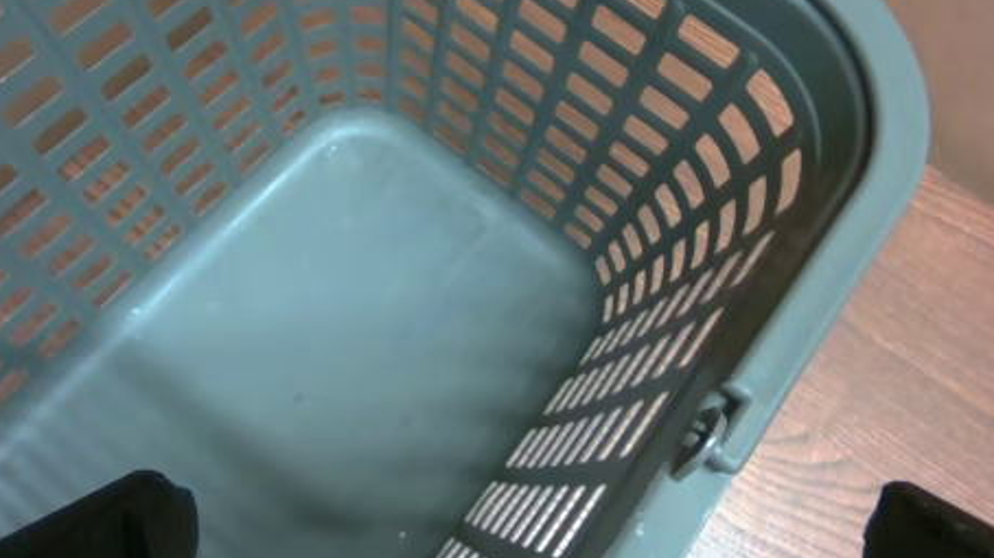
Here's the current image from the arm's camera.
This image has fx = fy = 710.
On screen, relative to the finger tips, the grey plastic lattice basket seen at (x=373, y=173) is higher.
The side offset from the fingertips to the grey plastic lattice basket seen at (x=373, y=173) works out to 0.10 m to the left.
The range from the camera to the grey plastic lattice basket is 0.47 m.
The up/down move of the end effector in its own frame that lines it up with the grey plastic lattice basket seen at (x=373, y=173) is 0.08 m down.
